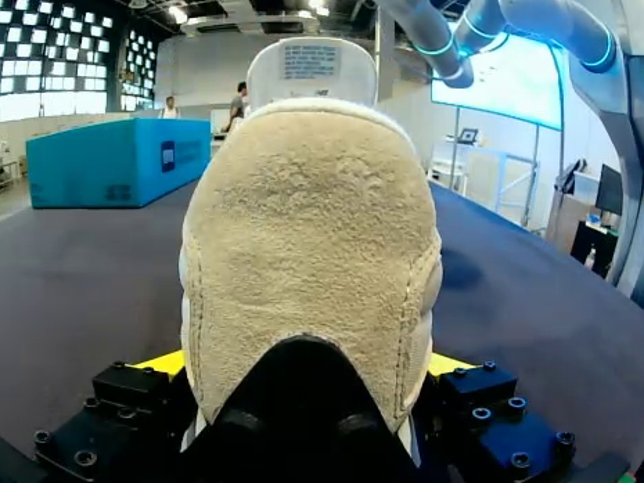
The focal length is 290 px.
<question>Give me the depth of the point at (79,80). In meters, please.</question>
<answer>The camera sees the point at (79,80) at a depth of 3.691 meters.</answer>
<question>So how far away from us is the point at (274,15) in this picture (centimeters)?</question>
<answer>The estimated depth of the point at (274,15) from the camera is 477.4 centimeters.</answer>
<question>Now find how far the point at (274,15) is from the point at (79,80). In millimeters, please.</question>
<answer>distance from the point at (79,80) to the point at (274,15) is roughly 4333 millimeters</answer>
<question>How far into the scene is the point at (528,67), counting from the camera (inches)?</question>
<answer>From the lens, the point at (528,67) is about 53.5 inches away.</answer>
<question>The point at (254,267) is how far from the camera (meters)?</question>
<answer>The depth of the point at (254,267) is 0.065 meters.</answer>
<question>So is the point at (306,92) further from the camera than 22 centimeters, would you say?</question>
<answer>no</answer>
